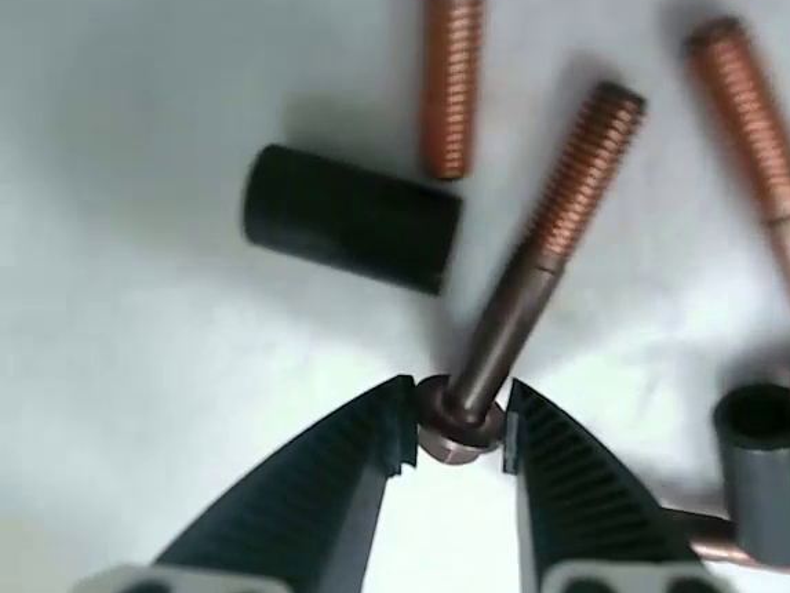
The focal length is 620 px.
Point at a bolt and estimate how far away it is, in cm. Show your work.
Pixel: (531, 275)
Endpoints: (441, 461), (608, 82)
Span in pixels = sqrt((608 - 441)**2 + (461 - 82)**2) = 414 px
True span ~ 7.8 cm
Depth = focal length * true span / span in pixels = 620 * 7.8 / 414 = 11.7 cm
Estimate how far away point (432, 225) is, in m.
0.11
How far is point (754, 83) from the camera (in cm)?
9.5
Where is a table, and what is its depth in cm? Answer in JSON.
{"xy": [126, 395], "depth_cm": 16.2}
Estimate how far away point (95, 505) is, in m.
0.19
